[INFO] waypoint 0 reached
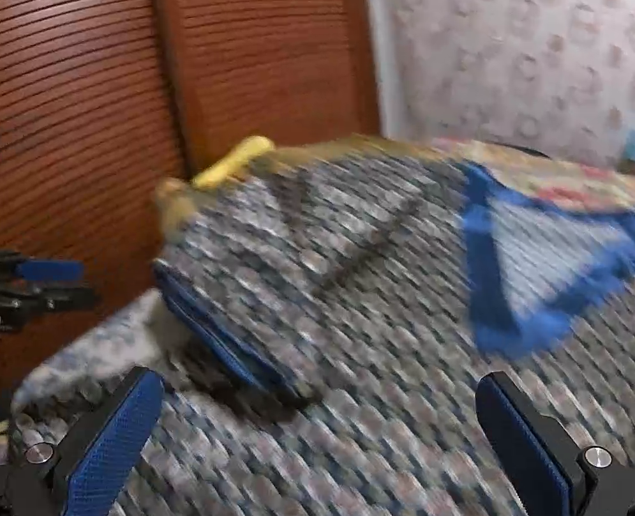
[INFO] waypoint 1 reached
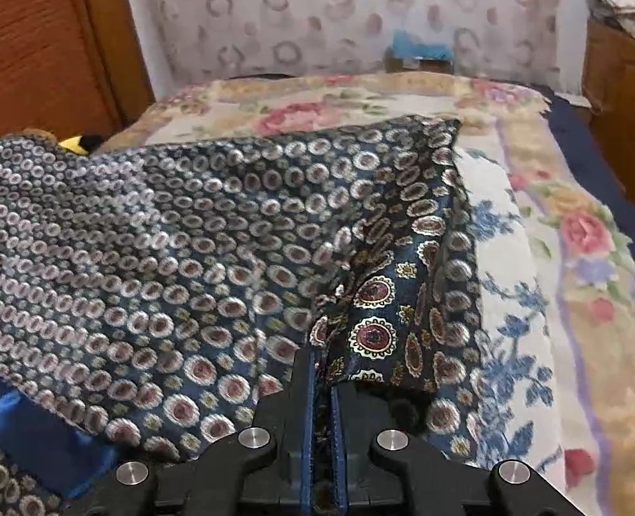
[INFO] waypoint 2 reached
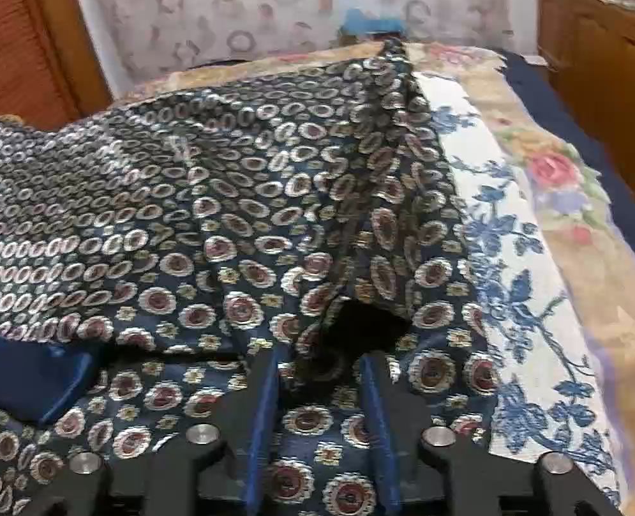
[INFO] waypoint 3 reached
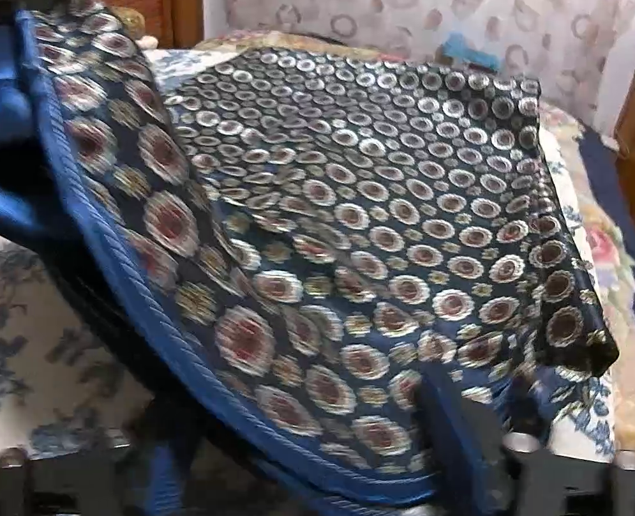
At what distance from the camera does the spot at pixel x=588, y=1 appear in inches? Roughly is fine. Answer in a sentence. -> The z-distance from the camera to the spot at pixel x=588, y=1 is 49 in.
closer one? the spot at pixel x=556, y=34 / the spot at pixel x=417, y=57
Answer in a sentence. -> In this photo, of the spot at pixel x=556, y=34 and the spot at pixel x=417, y=57, the one closer to the camera is the spot at pixel x=556, y=34.
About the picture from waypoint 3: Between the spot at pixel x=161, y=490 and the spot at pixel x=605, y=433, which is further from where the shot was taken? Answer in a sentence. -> Looking at the spot at pixel x=605, y=433 and the spot at pixel x=161, y=490, the one further back is the spot at pixel x=605, y=433.
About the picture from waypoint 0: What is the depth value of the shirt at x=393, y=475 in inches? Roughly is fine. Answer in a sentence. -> The range from the camera to the shirt at x=393, y=475 is 7 in.
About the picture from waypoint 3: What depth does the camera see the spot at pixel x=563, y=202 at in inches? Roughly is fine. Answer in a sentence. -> In camera coordinates, the spot at pixel x=563, y=202 has a depth of 9 in.
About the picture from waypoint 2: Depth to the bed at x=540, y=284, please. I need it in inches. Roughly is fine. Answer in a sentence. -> From the lens, the bed at x=540, y=284 is about 6 in away.
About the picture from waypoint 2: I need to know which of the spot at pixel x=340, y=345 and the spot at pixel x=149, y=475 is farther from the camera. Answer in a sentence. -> Seen from the camera, of the spot at pixel x=340, y=345 and the spot at pixel x=149, y=475 the further one is the spot at pixel x=340, y=345.
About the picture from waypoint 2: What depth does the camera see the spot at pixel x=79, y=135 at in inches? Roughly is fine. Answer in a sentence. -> The spot at pixel x=79, y=135 lies at roughly 14 in from the camera.
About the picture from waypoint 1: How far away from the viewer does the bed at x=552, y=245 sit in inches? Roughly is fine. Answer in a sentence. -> The distance from the camera to the bed at x=552, y=245 is 23 in.
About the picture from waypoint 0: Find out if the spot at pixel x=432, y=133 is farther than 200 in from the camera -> No.
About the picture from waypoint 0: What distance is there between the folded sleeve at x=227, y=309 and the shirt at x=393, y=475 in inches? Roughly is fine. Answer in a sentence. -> The distance from the folded sleeve at x=227, y=309 to the shirt at x=393, y=475 is 6 in.
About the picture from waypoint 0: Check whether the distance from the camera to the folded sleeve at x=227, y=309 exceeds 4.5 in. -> Yes.
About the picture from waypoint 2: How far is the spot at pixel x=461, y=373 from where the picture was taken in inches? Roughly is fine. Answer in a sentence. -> The image puts the spot at pixel x=461, y=373 at a depth of 5 in.
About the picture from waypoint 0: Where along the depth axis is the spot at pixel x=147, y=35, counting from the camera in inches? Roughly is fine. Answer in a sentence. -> The depth of the spot at pixel x=147, y=35 is 28 in.
